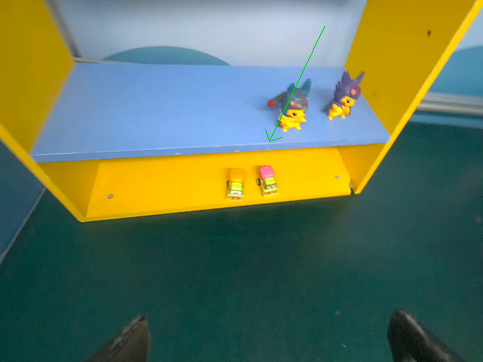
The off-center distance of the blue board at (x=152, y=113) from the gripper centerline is 15.9cm to the left.
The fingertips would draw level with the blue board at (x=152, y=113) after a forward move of 27.1cm.
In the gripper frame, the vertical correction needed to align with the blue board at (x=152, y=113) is 1.8cm up.
